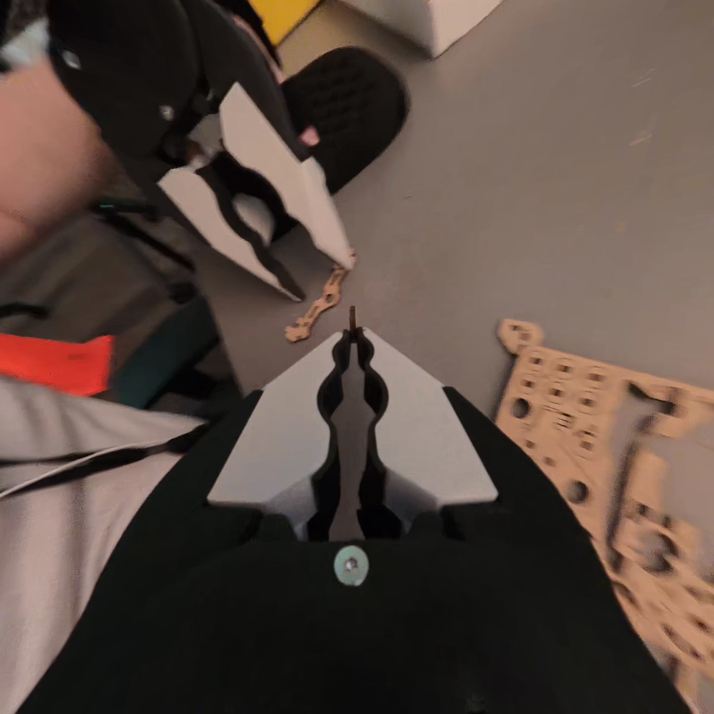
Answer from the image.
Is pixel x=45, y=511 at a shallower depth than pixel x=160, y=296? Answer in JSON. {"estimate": true}
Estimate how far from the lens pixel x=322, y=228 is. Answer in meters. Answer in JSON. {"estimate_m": 0.171}
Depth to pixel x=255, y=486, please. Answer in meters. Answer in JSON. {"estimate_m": 0.067}
